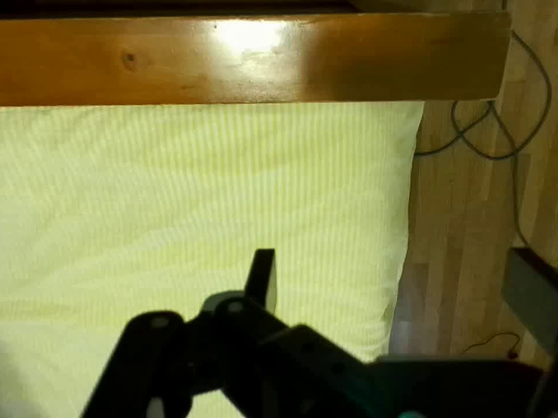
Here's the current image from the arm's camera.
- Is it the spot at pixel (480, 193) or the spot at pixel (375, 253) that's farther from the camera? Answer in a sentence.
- The spot at pixel (480, 193) is more distant.
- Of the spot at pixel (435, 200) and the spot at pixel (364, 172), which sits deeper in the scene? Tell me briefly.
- The spot at pixel (435, 200).
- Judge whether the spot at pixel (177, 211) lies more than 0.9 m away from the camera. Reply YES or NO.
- NO
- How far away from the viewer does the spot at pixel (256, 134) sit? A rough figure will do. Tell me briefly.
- 0.45 m or so.
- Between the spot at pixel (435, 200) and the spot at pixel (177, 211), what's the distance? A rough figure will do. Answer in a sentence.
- That's roughly 1.05 m.
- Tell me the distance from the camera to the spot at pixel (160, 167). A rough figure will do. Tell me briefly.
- About 0.48 m.
